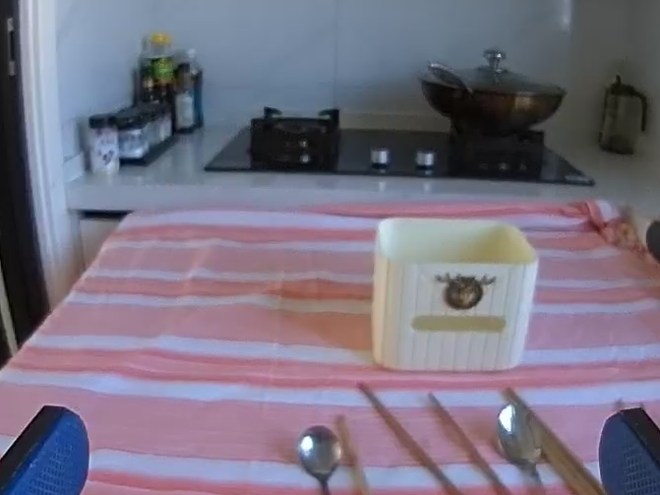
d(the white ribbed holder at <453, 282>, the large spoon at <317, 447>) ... 0.208m
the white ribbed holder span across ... 0.160m
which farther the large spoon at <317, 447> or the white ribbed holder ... the white ribbed holder
